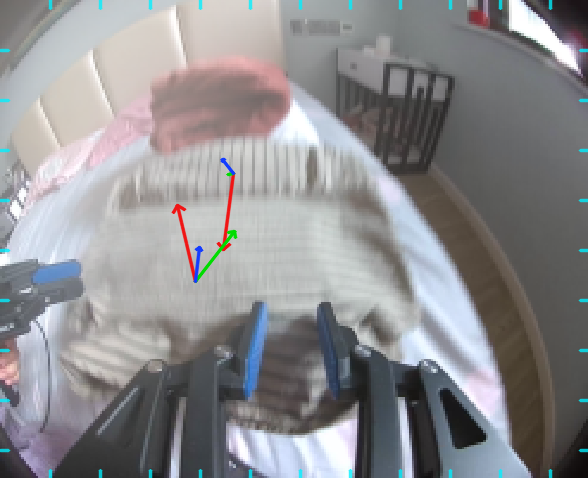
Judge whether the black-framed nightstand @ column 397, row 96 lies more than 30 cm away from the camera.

Yes.

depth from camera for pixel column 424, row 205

Approximately 91.5 cm.

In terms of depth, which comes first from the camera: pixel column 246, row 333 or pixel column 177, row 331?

Pixel column 246, row 333.

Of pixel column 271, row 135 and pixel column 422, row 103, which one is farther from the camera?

Pixel column 422, row 103.

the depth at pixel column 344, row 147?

Approximately 37.4 cm.

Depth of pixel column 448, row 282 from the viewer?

Approximately 22.9 cm.

